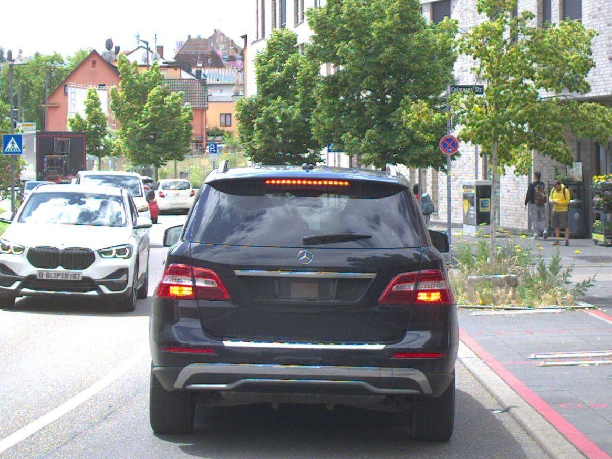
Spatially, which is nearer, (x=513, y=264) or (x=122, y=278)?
(x=122, y=278)

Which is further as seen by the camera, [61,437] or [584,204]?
[584,204]

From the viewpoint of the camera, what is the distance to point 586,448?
11.1m

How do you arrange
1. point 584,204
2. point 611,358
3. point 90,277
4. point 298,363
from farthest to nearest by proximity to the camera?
point 584,204
point 90,277
point 611,358
point 298,363

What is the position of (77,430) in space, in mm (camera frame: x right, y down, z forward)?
(-1497, 1311, 11761)

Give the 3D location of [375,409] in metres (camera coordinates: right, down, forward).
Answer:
(0.41, 1.05, 10.57)

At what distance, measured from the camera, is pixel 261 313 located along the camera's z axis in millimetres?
10300

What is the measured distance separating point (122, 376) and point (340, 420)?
15.6 feet

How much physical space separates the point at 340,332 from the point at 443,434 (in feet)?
3.32

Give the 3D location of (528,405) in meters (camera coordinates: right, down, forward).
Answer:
(1.65, 1.29, 13.36)

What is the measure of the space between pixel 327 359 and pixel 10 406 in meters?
3.62

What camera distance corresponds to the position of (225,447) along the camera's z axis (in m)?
11.0

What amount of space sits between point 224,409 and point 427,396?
4.86 ft

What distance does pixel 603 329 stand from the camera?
19772mm

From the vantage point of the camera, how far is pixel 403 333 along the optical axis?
10.3 meters

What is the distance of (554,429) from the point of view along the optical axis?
12.1 m

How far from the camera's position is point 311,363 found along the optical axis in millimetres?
10250

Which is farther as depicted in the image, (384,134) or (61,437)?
(384,134)

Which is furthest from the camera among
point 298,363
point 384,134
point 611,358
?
point 384,134

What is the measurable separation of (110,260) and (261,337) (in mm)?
12500

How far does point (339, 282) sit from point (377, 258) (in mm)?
271

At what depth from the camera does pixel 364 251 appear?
10.4 meters

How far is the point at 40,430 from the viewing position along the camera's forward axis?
11771mm
